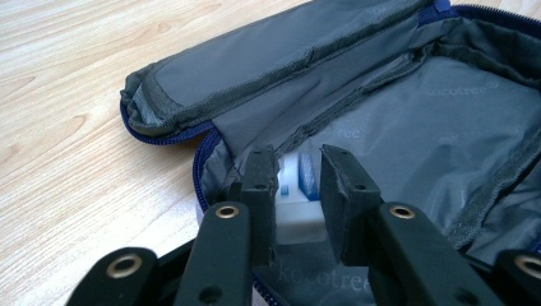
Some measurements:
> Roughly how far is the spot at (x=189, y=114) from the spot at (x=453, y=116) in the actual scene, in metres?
They're about 0.156 metres apart.
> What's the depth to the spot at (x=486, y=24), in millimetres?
179 millimetres or so.
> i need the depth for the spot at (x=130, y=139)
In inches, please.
Its depth is about 7.0 inches.
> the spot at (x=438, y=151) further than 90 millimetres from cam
Yes.
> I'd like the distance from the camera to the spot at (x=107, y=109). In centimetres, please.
Around 19.1 centimetres.
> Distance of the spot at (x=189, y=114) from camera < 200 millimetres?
Yes.
